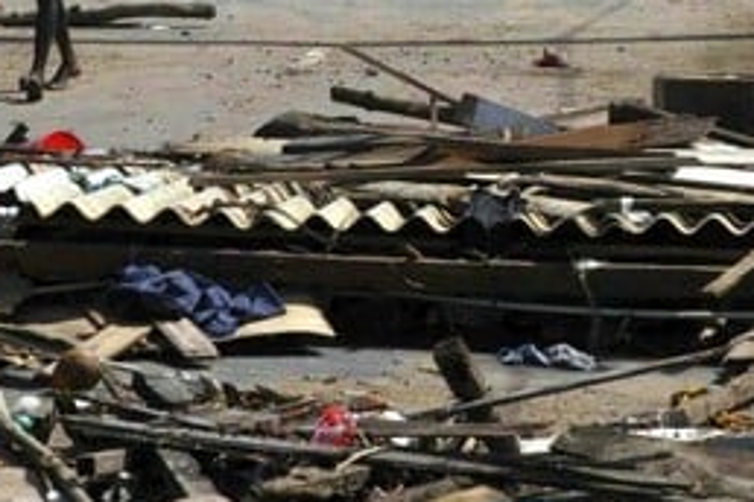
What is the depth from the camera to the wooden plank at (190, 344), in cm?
910.9
